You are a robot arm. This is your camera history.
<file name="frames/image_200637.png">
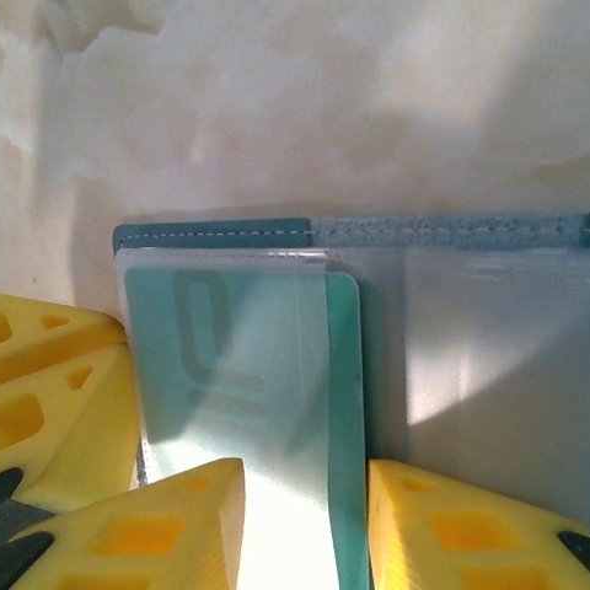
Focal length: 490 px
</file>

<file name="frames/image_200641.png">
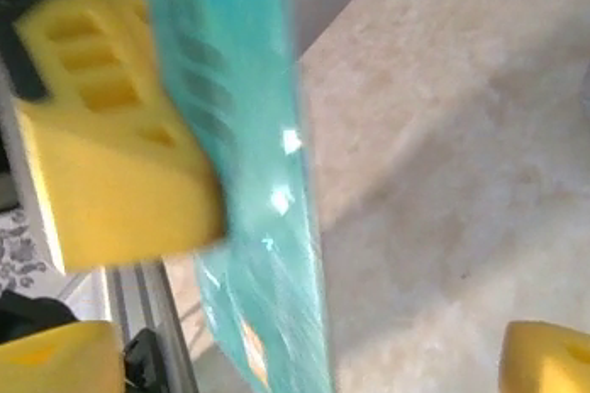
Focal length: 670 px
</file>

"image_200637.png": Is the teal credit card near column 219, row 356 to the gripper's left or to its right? left
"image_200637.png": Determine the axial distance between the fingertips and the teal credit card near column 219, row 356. about 1.5cm
